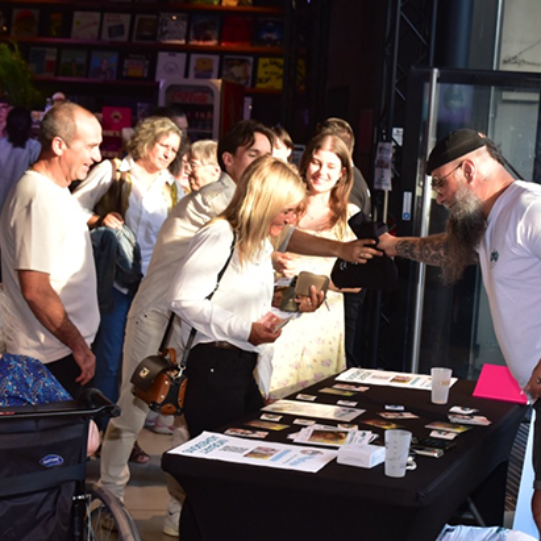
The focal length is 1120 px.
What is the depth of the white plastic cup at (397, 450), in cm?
262.1
